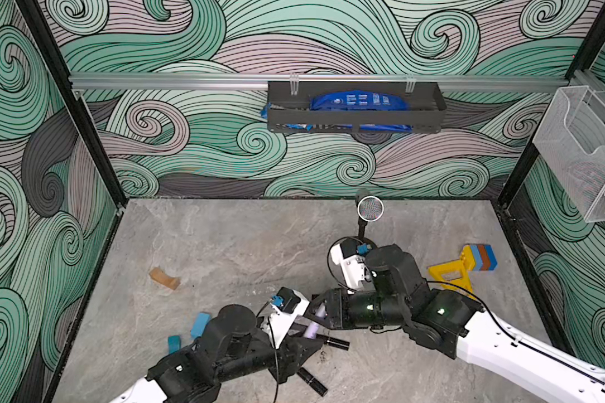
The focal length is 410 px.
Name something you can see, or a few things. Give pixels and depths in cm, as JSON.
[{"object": "tan wooden arch block", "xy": [156, 273], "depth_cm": 105.3}, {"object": "black wire shelf basket", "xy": [294, 107], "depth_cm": 94.1}, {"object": "blue object in basket", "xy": [340, 101], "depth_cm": 94.5}, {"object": "multicolour stacked toy blocks", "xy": [484, 257], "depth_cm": 105.9}]
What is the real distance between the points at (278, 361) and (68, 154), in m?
0.757
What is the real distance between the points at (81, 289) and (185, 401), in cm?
68.2
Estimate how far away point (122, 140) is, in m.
1.128
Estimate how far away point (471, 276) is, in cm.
106.3
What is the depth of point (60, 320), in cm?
96.9
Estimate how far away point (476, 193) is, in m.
1.275
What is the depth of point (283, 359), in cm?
63.6
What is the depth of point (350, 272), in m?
0.685
